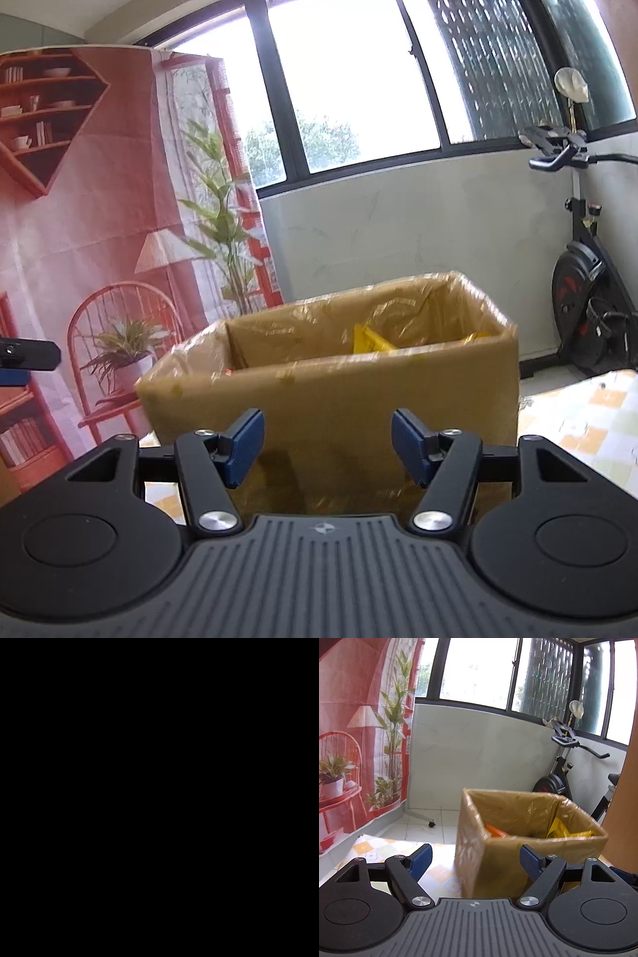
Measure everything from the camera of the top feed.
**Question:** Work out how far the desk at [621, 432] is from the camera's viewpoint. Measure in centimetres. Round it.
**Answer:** Approximately 33 centimetres.

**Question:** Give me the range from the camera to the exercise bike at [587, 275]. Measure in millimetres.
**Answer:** Approximately 1030 millimetres.

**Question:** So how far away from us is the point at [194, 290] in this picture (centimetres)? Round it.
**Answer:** Approximately 122 centimetres.

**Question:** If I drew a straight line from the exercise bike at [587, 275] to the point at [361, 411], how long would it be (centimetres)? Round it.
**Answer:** Approximately 123 centimetres.

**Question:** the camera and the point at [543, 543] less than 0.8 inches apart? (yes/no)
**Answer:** No.

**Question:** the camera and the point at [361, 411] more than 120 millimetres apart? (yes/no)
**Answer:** Yes.

